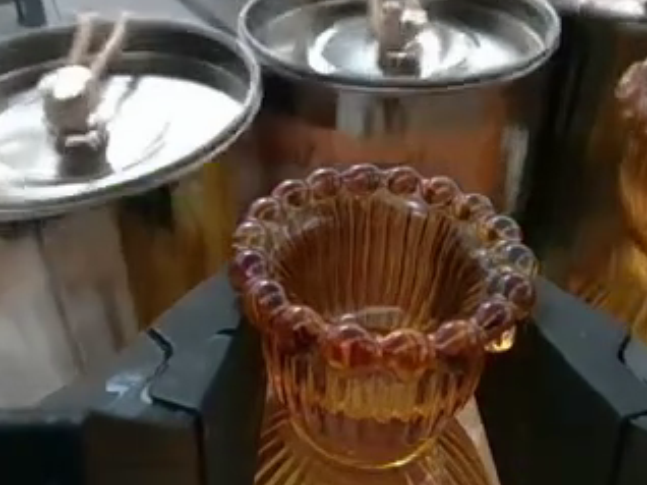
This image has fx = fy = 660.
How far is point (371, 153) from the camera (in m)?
0.138
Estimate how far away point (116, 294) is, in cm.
12.3
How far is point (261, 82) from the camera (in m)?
0.145
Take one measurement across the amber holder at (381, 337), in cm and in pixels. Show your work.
True span ≈ 3.1 cm
Edges: (261, 351), (505, 351)
Span in the image = 505 - 261 = 244 px
